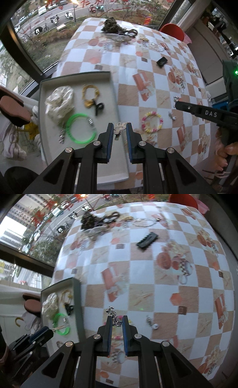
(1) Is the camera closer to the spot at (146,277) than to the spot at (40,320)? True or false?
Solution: True.
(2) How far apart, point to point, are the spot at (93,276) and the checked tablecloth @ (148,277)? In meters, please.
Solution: ~0.156 m.
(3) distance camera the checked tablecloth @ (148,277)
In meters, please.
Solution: ~0.214 m.
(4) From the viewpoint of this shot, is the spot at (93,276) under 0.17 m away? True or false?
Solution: False.
